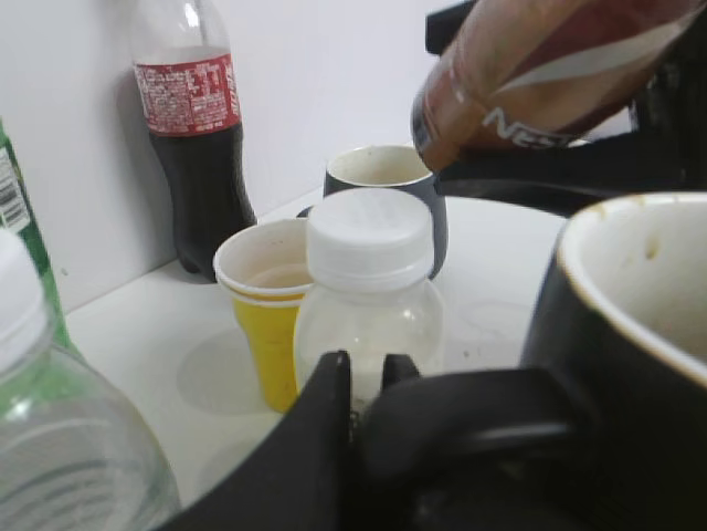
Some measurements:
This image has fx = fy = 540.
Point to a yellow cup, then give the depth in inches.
(272, 305), 9.4 inches
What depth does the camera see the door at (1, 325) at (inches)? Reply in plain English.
I can't spot any door.
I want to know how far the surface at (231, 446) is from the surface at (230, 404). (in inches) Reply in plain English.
1.1 inches
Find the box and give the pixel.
This photo doesn't show any box.
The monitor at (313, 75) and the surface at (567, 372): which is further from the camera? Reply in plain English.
I can't find the monitor in this picture.
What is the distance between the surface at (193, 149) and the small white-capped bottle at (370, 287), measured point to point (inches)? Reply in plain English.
9.4 inches
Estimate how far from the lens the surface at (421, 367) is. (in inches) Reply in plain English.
Around 6.5 inches.
